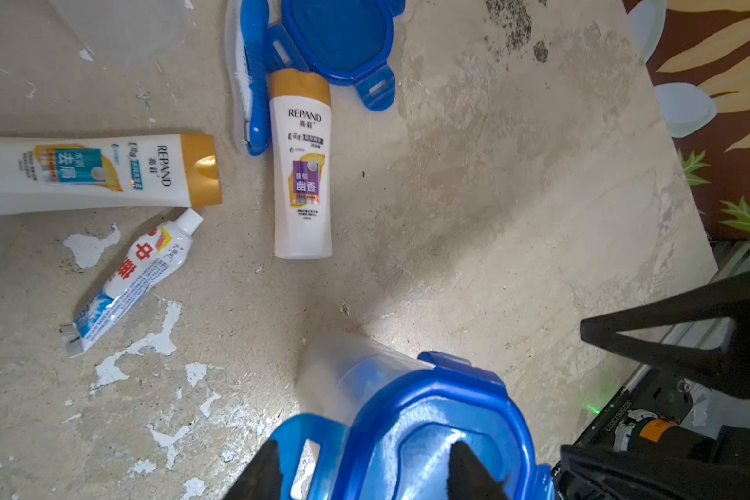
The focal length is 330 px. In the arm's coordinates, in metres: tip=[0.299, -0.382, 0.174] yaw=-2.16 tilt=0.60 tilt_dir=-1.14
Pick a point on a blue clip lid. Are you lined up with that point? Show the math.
Blue clip lid: at (431, 473)
Where the gripper would land if it went straight down: (347, 436)
Error right in the image ≈ 0.031 m
Error up in the image ≈ -0.016 m
Image right, in the arm's axes = (cos(yaw), sin(yaw)) = (cos(-2.16), sin(-2.16)) = (-0.556, -0.831)
Image up, in the arm's axes = (-sin(yaw), cos(yaw)) = (0.831, -0.556)
Move = error right × image right + error up × image up = 0.031 × (-0.556, -0.831) + (-0.016) × (0.831, -0.556) = (-0.031, -0.017) m
Goal = tip + move = (0.299, -0.382) + (-0.031, -0.017) = (0.268, -0.399) m
Distance to move = √((-0.031)² + (-0.017)²) = 0.035 m
Lined up (within 0.02 m)? 0.035 ≥ 0.02, so no
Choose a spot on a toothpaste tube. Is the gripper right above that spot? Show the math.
Toothpaste tube: at (132, 278)
Where the gripper would land if it went straight down: (347, 436)
Error right in the image ≈ -0.098 m
Error up in the image ≈ 0.053 m
Image right, in the arm's axes = (cos(yaw), sin(yaw)) = (cos(-2.16), sin(-2.16)) = (-0.556, -0.831)
Image up, in the arm's axes = (-sin(yaw), cos(yaw)) = (0.831, -0.556)
Move = error right × image right + error up × image up = -0.098 × (-0.556, -0.831) + 0.053 × (0.831, -0.556) = (0.099, 0.052) m
Goal = tip + move = (0.299, -0.382) + (0.099, 0.052) = (0.398, -0.330) m
Distance to move = √(0.099² + 0.052²) = 0.112 m
Lined up (within 0.02 m)? 0.112 ≥ 0.02, so no
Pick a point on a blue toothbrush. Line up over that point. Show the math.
Blue toothbrush: at (251, 74)
Where the gripper would land if it went straight down: (347, 436)
Error right in the image ≈ -0.031 m
Error up in the image ≈ 0.184 m
Image right, in the arm's axes = (cos(yaw), sin(yaw)) = (cos(-2.16), sin(-2.16)) = (-0.556, -0.831)
Image up, in the arm's axes = (-sin(yaw), cos(yaw)) = (0.831, -0.556)
Move = error right × image right + error up × image up = -0.031 × (-0.556, -0.831) + 0.184 × (0.831, -0.556) = (0.170, -0.077) m
Goal = tip + move = (0.299, -0.382) + (0.170, -0.077) = (0.469, -0.459) m
Distance to move = √(0.170² + (-0.077)²) = 0.187 m
Lined up before moving (within 0.02 m)? 0.187 ≥ 0.02, so no
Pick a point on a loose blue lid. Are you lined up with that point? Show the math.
Loose blue lid: at (339, 27)
Where the gripper would land if it went straight down: (347, 436)
Error right in the image ≈ 0.032 m (measured parallel to the ground, though from here the point appears left of the landing spot)
Error up in the image ≈ 0.232 m
Image right, in the arm's axes = (cos(yaw), sin(yaw)) = (cos(-2.16), sin(-2.16)) = (-0.556, -0.831)
Image up, in the arm's axes = (-sin(yaw), cos(yaw)) = (0.831, -0.556)
Move = error right × image right + error up × image up = 0.032 × (-0.556, -0.831) + 0.232 × (0.831, -0.556) = (0.175, -0.156) m
Goal = tip + move = (0.299, -0.382) + (0.175, -0.156) = (0.474, -0.538) m
Distance to move = √(0.175² + (-0.156)²) = 0.234 m
Lined up (within 0.02 m)? 0.234 ≥ 0.02, so no
